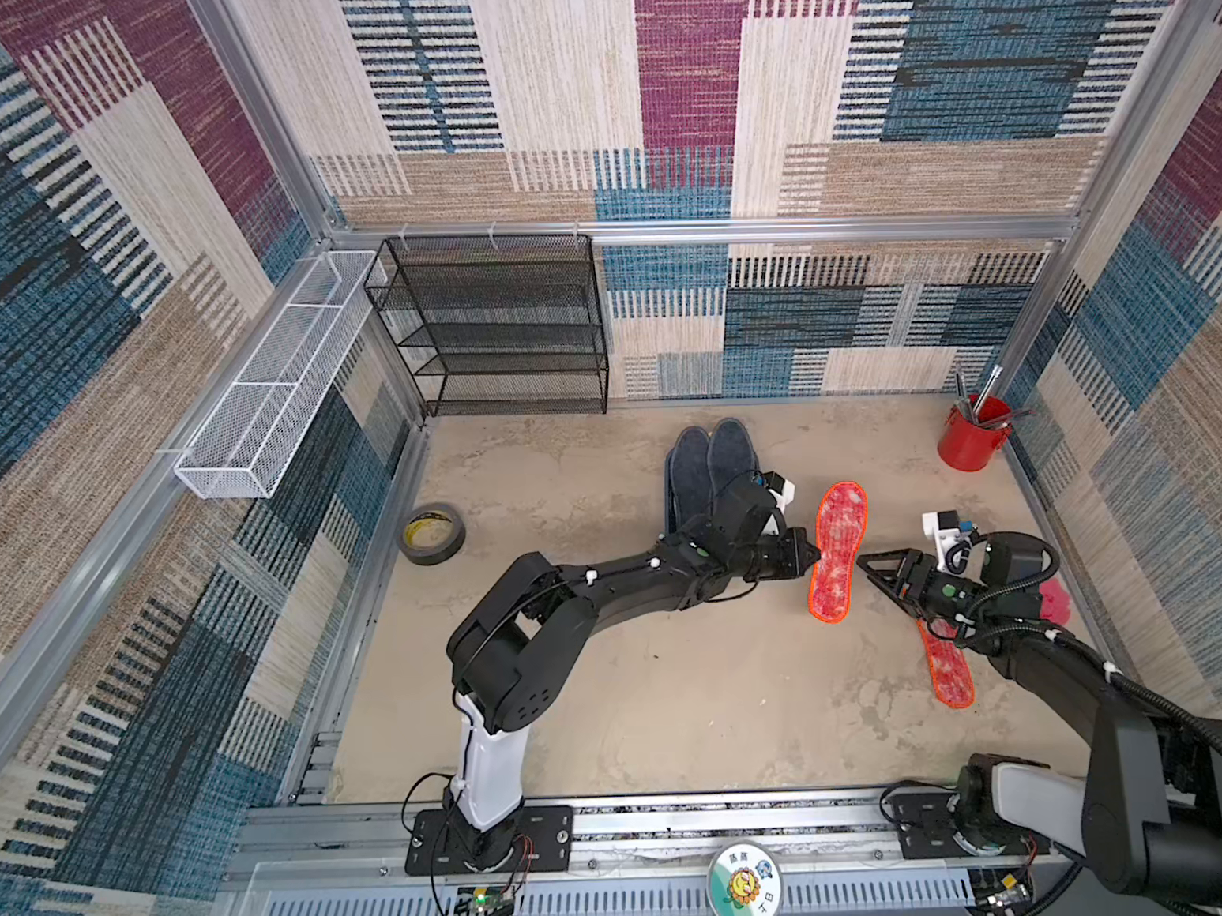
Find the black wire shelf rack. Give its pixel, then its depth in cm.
(481, 319), 110.5 cm
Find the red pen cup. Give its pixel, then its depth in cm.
(976, 426), 104.8 cm
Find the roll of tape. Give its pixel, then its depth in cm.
(431, 532), 104.2 cm
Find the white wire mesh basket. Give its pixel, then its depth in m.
(246, 445), 0.721 m
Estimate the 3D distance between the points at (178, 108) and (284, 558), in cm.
56.8
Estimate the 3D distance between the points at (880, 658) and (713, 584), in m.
0.370
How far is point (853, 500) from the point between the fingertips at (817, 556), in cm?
12.2
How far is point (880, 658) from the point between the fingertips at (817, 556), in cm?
18.5
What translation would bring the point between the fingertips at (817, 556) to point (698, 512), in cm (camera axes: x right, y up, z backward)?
-17.0, 5.2, -14.5
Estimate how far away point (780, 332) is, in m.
1.152
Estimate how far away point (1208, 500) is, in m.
0.758
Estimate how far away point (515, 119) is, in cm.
83.3
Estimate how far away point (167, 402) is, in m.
0.663
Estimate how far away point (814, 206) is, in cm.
95.3
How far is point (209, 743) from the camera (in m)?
0.719
